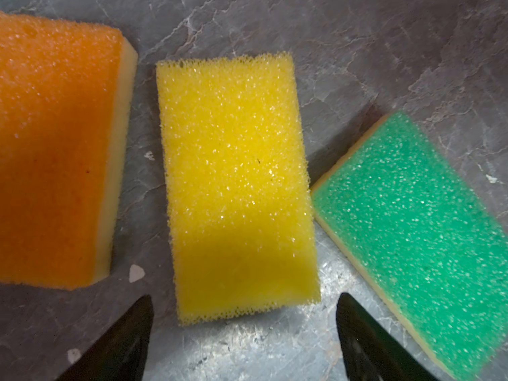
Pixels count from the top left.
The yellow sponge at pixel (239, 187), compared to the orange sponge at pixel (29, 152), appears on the right side in the image.
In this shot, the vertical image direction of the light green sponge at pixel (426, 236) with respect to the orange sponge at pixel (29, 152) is down.
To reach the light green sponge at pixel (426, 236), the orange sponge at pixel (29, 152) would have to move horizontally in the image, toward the right.
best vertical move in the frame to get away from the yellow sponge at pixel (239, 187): down
